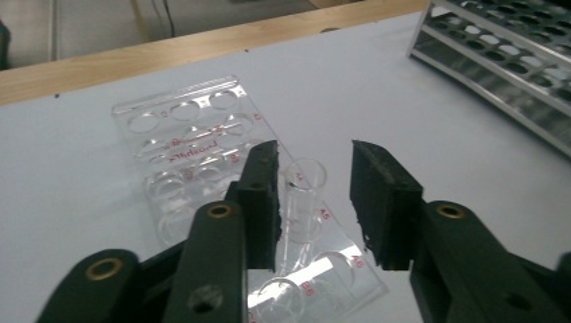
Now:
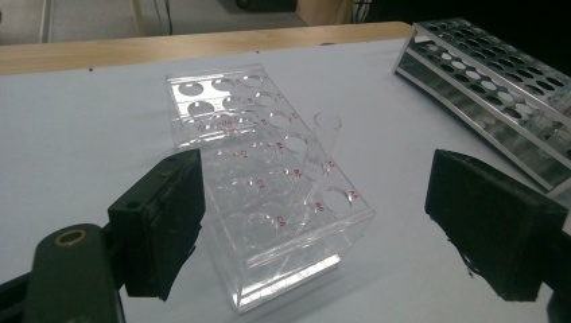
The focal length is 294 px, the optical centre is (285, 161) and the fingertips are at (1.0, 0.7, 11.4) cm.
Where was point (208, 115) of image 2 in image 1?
[168, 149]
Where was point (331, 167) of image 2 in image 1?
[325, 217]
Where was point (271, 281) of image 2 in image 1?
out of view
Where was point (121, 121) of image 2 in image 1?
[88, 155]
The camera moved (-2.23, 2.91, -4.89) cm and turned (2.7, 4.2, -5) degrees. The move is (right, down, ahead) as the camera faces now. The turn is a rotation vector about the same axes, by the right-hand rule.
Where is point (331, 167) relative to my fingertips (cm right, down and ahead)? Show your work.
In image 1: (325, 217)
Lens distortion: small
Corrected for the turn = (325, 217) rotated by (-2.7, -4.2, 5) degrees = (298, 233)
Parallax in y = 233 - 167 = 66 px
Pixels from centre = 233 - 161 = 72 px
Depth = (focal length × move down - pixels from centre × move ahead) / parallax = (294 × 2.91 - 72 × (-4.89)) / 66 = (855.54 - (-352.08)) / 66 = 1207.62 / 66 = 18.3 cm
Right of the camera = (x - centre x) × depth / focal length = (331 - 285) × 18.3 / 294 = 2.9 cm
Down from the camera = (y - centre y) × depth / focal length = (167 - 161) × 18.3 / 294 = 0.4 cm
From the fingertips = (right, down, depth) - fingertips = (2.9, 0.4, 18.3) - (1.0, 0.7, 11.4) = (1.9, -0.3, 6.9) cm
Would the fingertips close on that exact spot? no
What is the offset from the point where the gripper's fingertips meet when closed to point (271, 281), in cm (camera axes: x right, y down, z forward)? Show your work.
In image 1: out of view, so can't triangulate
Depth ≈ 16.7 cm
Right of the camera = (x - centre x) × depth / focal length = (271 - 285) × 16.7 / 294 = -0.8 cm
Down from the camera = (y - centre y) × depth / focal length = (281 - 161) × 16.7 / 294 = 6.8 cm
From the fingertips = (right, down, depth) - fingertips = (-0.8, 6.8, 16.7) - (1.0, 0.7, 11.4) = (-1.8, 6.1, 5.3) cm
Would the fingertips close on that exact spot? no
